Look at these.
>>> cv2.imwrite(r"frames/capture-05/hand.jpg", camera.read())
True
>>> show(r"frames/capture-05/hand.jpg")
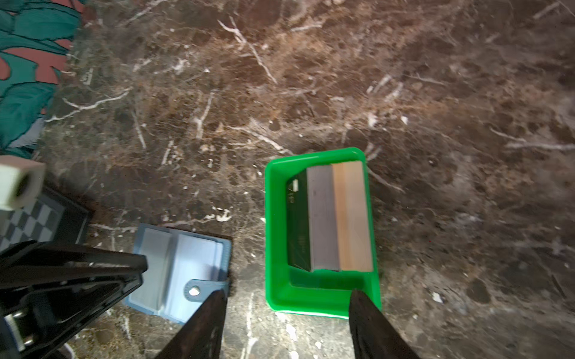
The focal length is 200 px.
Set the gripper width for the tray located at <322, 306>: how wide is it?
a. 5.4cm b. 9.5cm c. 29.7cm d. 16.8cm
b
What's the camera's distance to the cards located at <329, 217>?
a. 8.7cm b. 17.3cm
b
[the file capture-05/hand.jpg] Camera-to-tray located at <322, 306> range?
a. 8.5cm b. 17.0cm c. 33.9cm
b
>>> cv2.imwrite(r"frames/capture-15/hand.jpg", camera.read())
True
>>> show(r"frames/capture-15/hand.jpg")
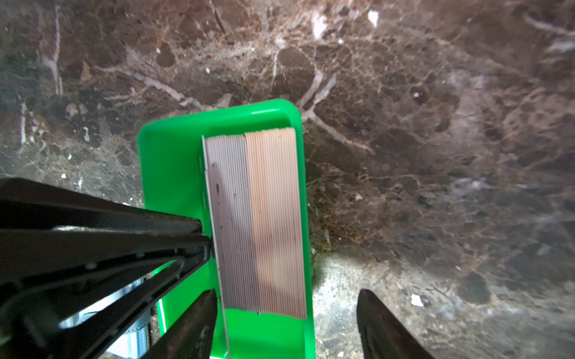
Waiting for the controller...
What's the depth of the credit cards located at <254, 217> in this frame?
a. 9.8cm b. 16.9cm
a
